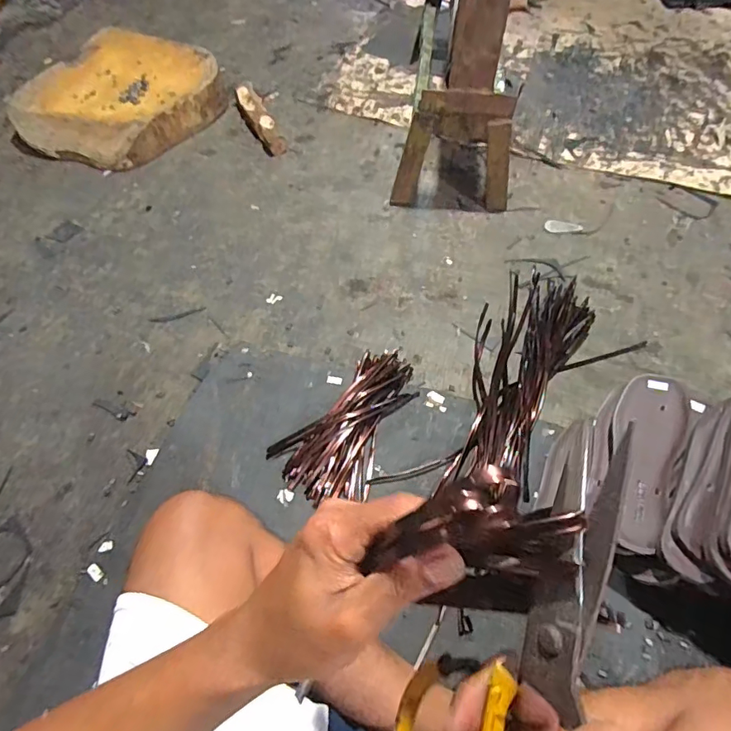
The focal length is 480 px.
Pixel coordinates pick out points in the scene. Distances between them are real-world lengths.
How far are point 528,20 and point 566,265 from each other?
3.330ft

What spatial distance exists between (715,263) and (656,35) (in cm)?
86.8

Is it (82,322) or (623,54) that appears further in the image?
(623,54)

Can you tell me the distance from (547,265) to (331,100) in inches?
29.34

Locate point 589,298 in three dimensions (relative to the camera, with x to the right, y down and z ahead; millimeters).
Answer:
(409, -122, 885)

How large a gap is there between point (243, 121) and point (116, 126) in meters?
0.29

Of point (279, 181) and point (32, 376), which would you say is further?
point (279, 181)

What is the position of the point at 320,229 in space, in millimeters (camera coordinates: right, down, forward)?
(-95, -286, 1017)

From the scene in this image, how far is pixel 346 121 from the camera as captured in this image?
123.1 cm

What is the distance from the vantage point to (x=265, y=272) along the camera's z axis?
96.1 centimetres

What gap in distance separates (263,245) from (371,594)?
0.87 m

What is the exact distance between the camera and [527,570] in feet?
0.69

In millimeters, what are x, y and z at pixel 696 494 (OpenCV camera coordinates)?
(389, 151, 569)

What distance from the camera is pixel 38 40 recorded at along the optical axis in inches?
58.14

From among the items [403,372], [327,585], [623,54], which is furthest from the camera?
[623,54]

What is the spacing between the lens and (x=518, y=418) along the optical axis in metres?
0.73

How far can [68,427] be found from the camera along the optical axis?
769 millimetres

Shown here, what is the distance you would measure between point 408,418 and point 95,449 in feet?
1.60

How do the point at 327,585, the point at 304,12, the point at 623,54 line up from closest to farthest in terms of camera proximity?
the point at 327,585, the point at 623,54, the point at 304,12

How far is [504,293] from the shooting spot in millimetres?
906

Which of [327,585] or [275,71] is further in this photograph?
[275,71]

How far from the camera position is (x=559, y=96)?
4.007 feet

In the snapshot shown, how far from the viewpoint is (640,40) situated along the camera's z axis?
1.35 meters
